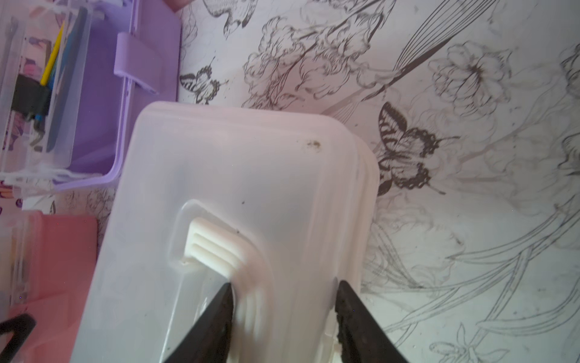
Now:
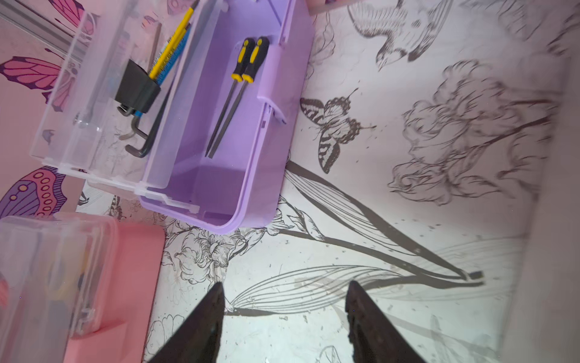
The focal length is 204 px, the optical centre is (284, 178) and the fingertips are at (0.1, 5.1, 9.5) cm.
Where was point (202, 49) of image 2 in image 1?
[83, 53]
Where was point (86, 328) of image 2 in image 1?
[25, 299]
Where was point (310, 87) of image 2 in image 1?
[185, 65]
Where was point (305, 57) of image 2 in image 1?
[175, 42]
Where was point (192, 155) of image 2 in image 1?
[103, 146]
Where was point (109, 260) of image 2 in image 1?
[36, 245]
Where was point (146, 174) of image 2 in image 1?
[51, 160]
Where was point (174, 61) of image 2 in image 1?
[60, 68]
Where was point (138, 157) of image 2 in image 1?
[46, 152]
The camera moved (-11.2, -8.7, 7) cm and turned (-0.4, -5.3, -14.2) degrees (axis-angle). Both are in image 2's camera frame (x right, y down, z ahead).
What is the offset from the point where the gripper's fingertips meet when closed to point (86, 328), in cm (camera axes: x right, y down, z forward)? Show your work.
Match in image 1: (25, 299)
Lens distortion: small
With the camera's turn undone = (25, 299) rotated by (0.4, 5.3, 14.2) degrees = (51, 227)
Parallax in y = 227 - 328 = -101 px
Pixels from centre = 227 - 178 = 49 px
Depth = (focal length · move down - pixels from centre · move ahead) / parallax = (204 · (-8.7) - 49 · 7) / (-101) = (-1774.8 - 343) / (-101) = -2117.8 / (-101) = 21.0 cm
Right of the camera ≈ -20.5 cm
Down from the camera ≈ 14.6 cm
Offset = (right, down, depth) - fingertips = (-20.5, 14.6, 21.0) - (0.1, 5.1, 9.5) = (-20.6, 9.5, 11.5) cm
Between the fingers? no
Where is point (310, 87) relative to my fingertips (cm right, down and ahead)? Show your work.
Match in image 1: (185, 65)
Lens distortion: small
With the camera's turn undone = (185, 65) rotated by (0.4, 5.3, 14.2) degrees = (236, 49)
Parallax in x = 236 - 310 = -74 px
Pixels from centre = 236 - 284 = -48 px
Depth = (focal length · move right - pixels from centre · move ahead) / parallax = (204 · (-11.2) - (-48) · 7) / (-74) = (-2284.8 - (-336)) / (-74) = -1948.8 / (-74) = 26.3 cm
Right of the camera ≈ 3.3 cm
Down from the camera ≈ -10.9 cm
Offset = (right, down, depth) - fingertips = (3.3, -10.9, 26.3) - (0.1, 5.1, 9.5) = (3.2, -16.0, 16.8) cm
Between the fingers? no
